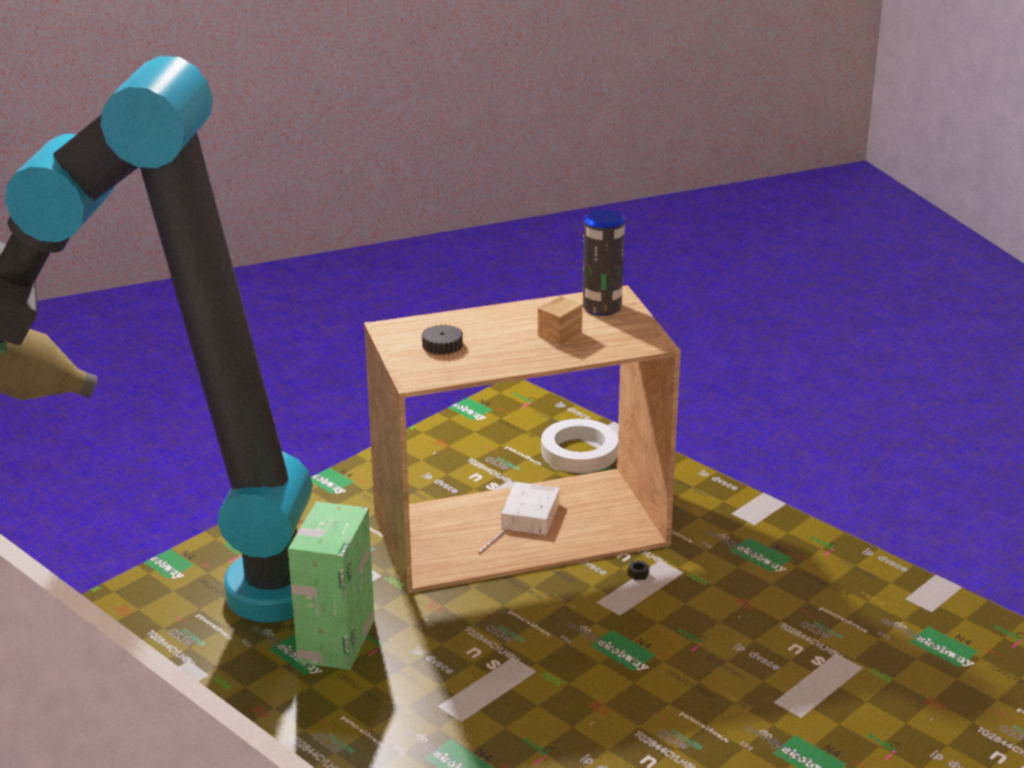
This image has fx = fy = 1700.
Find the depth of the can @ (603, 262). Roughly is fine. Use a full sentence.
The camera sees the can @ (603, 262) at a depth of 7 ft.
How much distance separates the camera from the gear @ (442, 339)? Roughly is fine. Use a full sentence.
The z-distance from the camera to the gear @ (442, 339) is 7 ft.
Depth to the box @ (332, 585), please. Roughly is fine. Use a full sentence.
The distance from the camera to the box @ (332, 585) is 7 ft.
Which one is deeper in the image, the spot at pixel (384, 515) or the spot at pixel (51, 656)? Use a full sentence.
Comparing how far the spot at pixel (51, 656) and the spot at pixel (384, 515) are from the camera, the farther is the spot at pixel (384, 515).
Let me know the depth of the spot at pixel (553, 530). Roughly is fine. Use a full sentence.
The spot at pixel (553, 530) has a depth from the camera of 8 ft.
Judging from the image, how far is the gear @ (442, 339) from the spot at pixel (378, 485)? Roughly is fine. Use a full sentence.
Taking depth into account, the gear @ (442, 339) and the spot at pixel (378, 485) are 1 ft apart.
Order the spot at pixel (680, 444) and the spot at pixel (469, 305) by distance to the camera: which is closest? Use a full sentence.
Of the spot at pixel (680, 444) and the spot at pixel (469, 305), the one in front from the camera's view is the spot at pixel (680, 444).
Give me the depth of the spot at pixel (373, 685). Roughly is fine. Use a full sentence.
In this image, the depth of the spot at pixel (373, 685) is roughly 7 ft.
